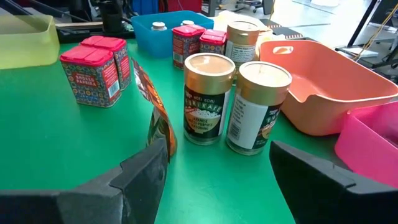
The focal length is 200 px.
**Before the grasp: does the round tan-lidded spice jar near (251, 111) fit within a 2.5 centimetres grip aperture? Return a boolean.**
False

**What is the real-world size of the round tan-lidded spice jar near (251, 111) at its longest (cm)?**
11.9

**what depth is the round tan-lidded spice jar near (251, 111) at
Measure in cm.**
22.0

